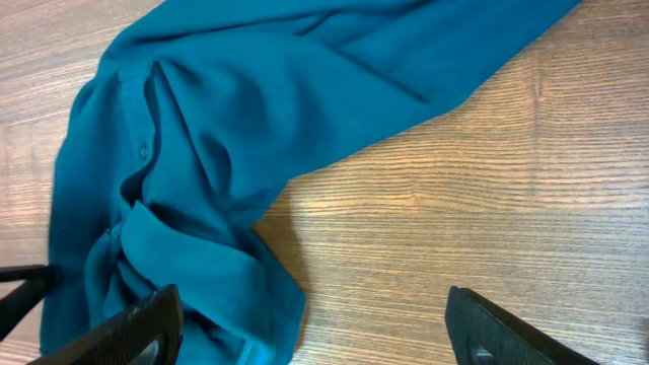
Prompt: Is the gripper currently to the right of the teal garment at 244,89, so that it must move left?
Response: yes

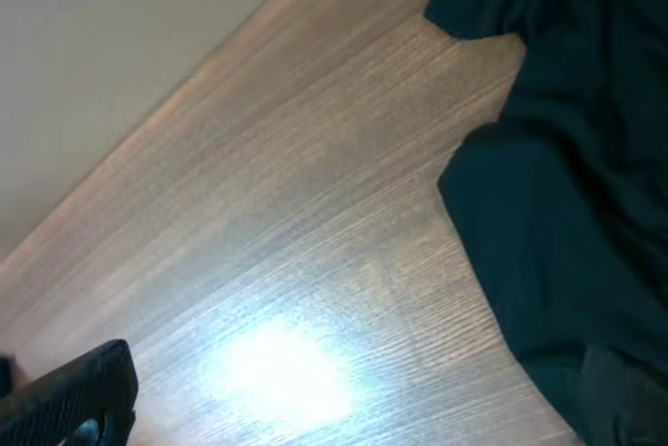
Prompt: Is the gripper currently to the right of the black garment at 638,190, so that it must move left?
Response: no

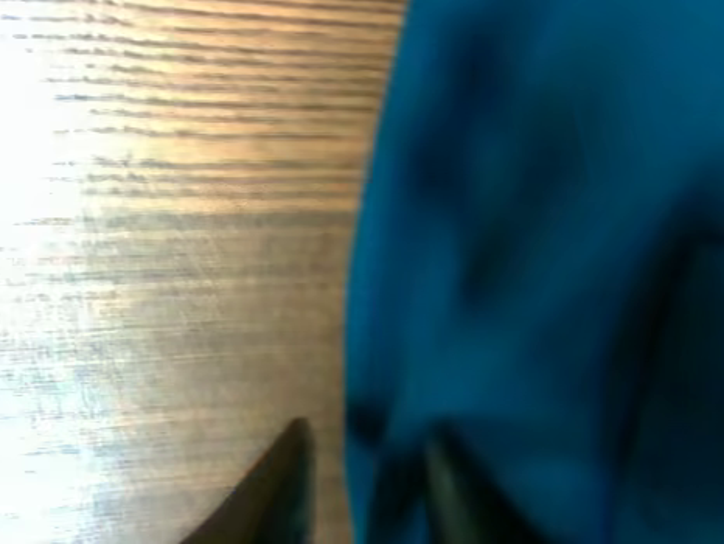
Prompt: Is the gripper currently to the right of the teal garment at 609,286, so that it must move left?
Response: no

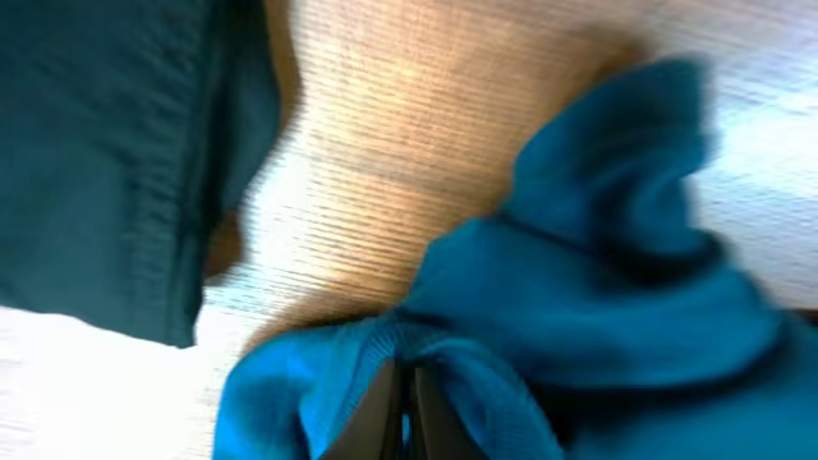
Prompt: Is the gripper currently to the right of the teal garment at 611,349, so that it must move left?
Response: no

